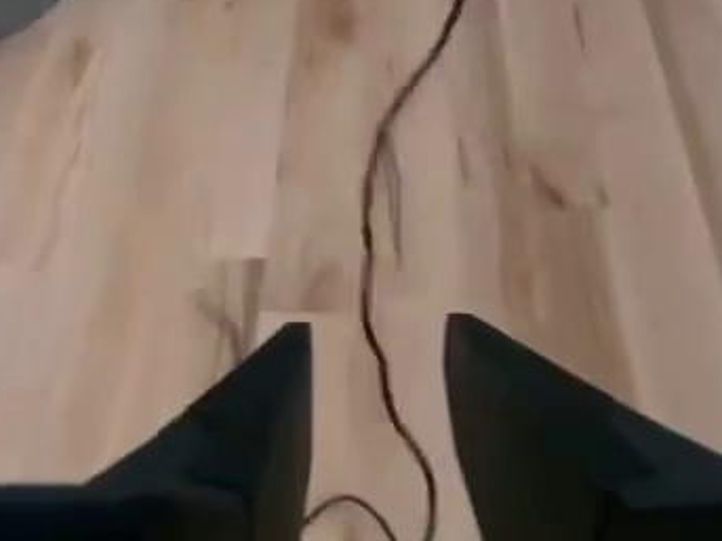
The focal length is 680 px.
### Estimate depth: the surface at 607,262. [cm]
34.6 centimetres

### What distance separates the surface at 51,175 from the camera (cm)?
39.6 centimetres

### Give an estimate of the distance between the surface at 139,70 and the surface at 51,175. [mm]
95 millimetres

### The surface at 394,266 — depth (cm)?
35.2 centimetres

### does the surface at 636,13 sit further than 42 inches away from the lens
nope

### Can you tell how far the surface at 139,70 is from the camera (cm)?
43.7 centimetres

